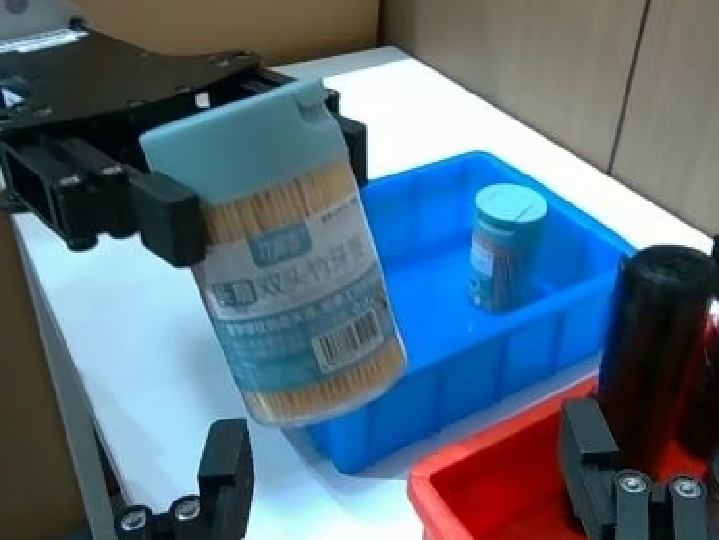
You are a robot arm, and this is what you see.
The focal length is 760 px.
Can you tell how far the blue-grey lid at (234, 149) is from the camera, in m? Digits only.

0.174

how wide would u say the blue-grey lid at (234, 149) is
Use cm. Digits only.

2.0

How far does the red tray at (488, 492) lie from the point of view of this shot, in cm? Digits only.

37.2

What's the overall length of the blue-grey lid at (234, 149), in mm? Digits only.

43

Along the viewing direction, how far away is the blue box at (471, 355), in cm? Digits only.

42.7

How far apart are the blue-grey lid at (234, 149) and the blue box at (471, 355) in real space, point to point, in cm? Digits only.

28.4

